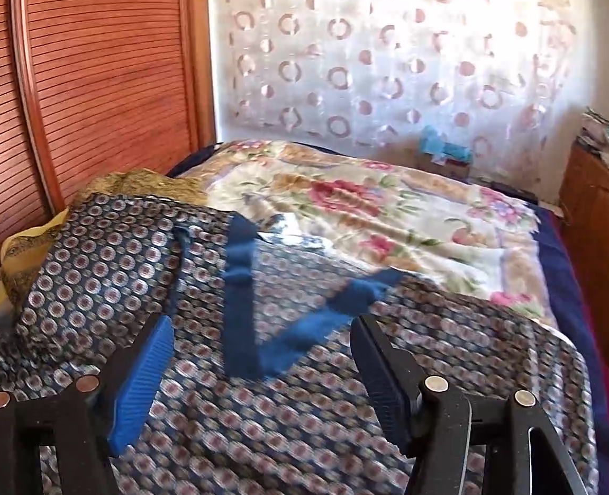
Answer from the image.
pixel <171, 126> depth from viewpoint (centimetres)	107.2
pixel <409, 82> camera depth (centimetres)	158.0
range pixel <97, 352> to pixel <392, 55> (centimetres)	183.7
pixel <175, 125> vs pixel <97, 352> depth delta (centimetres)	85.0
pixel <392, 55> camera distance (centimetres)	152.8
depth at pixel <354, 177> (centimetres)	114.9
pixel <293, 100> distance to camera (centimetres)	186.8
